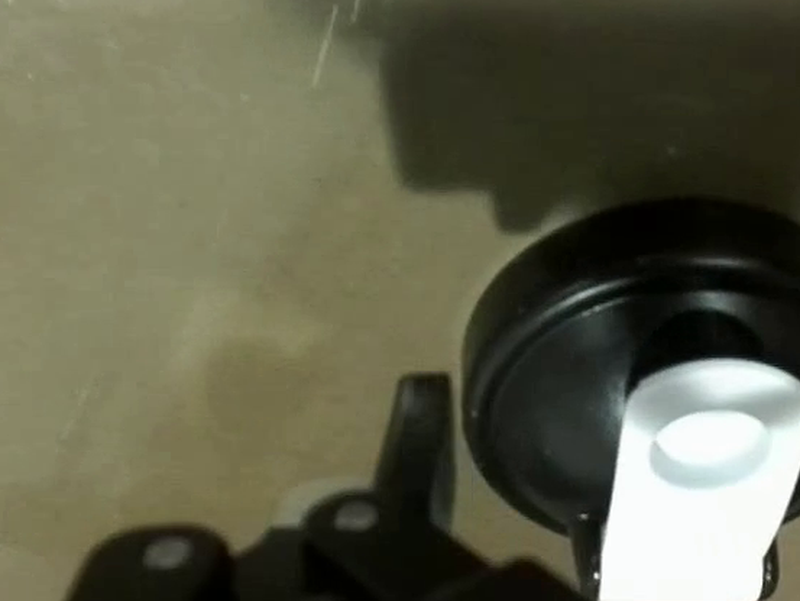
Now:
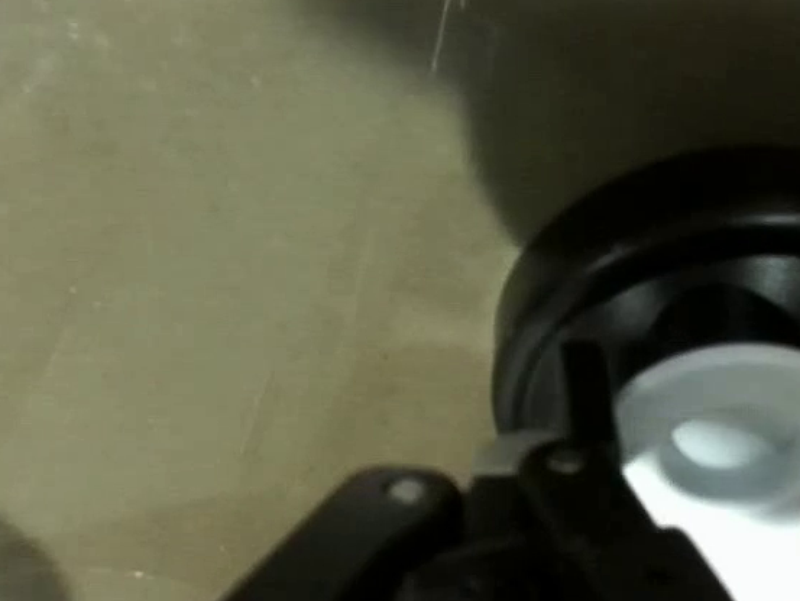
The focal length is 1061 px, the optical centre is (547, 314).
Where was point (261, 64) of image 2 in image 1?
[250, 84]
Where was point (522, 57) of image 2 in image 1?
[479, 109]
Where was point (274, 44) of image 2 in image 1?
[266, 69]
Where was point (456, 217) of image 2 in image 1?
[397, 235]
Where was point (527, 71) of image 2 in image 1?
[480, 121]
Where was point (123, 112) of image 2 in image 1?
[115, 108]
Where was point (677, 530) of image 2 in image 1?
moved
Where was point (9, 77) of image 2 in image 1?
[13, 64]
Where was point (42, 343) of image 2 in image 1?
out of view
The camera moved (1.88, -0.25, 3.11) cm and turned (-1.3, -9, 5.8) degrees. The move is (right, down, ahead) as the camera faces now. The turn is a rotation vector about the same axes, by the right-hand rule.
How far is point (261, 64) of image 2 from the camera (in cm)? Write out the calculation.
In image 1: (250, 84)
Lens distortion: small
With the camera's turn undone = (250, 84) rotated by (1.3, 9, -5.8) degrees = (400, 89)
Disparity in x = 400 − 261 = 139 px
Pixels from centre = 400 − 547 = -147 px
Depth = (focal length × move right − pixels from centre × move ahead) / disparity = (1061 × 1.88 − (-147) × 3.11) / 139 = (1994.68 − (-457.17)) / 139 = 2451.85 / 139 = 17.6 cm
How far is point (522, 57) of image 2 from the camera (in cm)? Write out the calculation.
In image 1: (479, 109)
Lens distortion: small
With the camera's turn undone = (479, 109) rotated by (1.3, 9, -5.8) degrees = (624, 83)
Disparity in x = 624 − 522 = 102 px
Pixels from centre = 624 − 547 = 77 px
Depth = (focal length × move right − pixels from centre × move ahead) / disparity = (1061 × 1.88 − 77 × 3.11) / 102 = (1994.68 − 239.47) / 102 = 1755.21 / 102 = 17.2 cm
